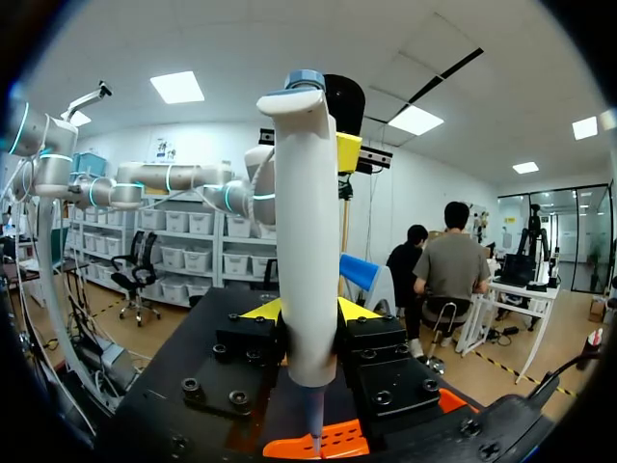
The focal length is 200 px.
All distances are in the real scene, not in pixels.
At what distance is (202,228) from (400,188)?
298.8 centimetres

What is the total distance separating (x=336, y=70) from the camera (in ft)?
5.05

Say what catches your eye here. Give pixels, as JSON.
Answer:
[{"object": "smooth white plastic pipette", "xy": [307, 232]}]

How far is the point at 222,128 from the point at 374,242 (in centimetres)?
287.4

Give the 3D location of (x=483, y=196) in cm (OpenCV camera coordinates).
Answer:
(431.5, -75.6, 375.7)

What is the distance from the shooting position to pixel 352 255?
2.92m

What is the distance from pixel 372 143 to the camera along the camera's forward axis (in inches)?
119.67

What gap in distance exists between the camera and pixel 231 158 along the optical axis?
8.496ft

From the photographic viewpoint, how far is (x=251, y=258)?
2.18 metres

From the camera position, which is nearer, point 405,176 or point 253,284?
point 253,284

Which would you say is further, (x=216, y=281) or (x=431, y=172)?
(x=431, y=172)

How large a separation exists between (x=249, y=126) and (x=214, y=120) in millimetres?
572

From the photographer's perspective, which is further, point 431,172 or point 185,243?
point 431,172

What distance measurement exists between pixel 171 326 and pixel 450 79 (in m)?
3.77

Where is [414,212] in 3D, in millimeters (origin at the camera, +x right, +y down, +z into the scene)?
(1752, -235, 3210)

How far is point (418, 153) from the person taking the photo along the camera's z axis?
10.689ft

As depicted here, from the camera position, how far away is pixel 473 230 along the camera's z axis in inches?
140.70

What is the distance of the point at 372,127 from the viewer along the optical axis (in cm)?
265.3
